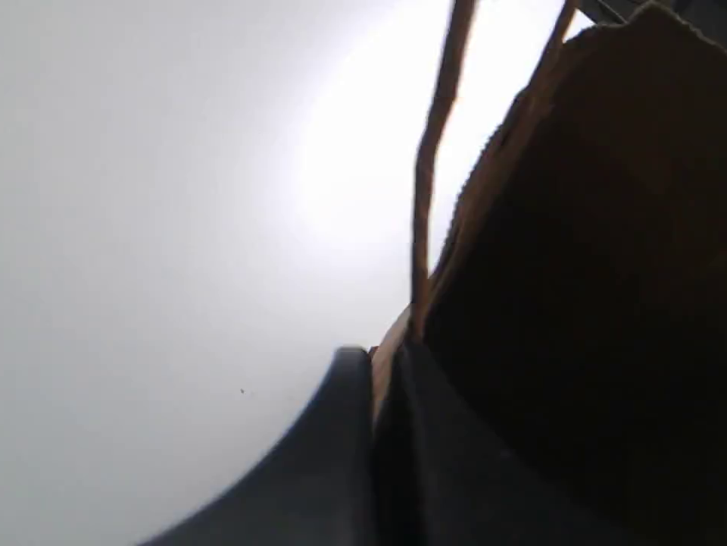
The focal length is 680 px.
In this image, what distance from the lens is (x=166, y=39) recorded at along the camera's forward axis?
0.482 meters

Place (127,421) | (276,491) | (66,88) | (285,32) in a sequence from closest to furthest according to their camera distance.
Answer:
(276,491) < (127,421) < (66,88) < (285,32)

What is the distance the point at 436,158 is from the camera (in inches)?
20.63

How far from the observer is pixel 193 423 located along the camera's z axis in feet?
1.190

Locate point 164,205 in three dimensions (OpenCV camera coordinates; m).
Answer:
(-0.121, -0.042, 0.417)

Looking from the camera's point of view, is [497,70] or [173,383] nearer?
[173,383]

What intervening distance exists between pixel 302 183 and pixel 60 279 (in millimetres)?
165

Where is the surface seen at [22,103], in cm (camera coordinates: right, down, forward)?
(-20.7, -10.3, 41.5)

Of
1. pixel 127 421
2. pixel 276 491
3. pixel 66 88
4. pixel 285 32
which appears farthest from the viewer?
pixel 285 32

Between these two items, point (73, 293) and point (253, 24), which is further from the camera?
point (253, 24)

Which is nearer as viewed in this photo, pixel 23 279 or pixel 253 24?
pixel 23 279

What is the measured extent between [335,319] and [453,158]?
0.183 meters

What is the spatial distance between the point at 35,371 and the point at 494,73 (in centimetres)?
44.1

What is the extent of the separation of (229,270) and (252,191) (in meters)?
0.062

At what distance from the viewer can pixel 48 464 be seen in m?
0.330

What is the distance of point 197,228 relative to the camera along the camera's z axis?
1.370ft

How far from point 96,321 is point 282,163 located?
16.3 centimetres

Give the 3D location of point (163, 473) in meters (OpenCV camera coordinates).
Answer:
(-0.098, 0.099, 0.347)

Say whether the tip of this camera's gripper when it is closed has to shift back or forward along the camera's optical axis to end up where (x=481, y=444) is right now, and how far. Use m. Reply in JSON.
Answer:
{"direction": "back", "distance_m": 0.038}

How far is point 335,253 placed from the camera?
1.463 feet

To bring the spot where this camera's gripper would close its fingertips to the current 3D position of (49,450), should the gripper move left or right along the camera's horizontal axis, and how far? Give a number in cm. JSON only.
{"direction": "left", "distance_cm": 15.2}

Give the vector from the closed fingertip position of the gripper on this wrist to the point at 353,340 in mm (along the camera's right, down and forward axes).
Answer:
(-9, 19, 297)

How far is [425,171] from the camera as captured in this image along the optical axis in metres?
0.513

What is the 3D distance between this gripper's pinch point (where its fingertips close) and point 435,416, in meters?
0.032

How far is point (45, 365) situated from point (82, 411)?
0.031 meters

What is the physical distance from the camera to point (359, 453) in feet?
0.274

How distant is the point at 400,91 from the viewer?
0.546m
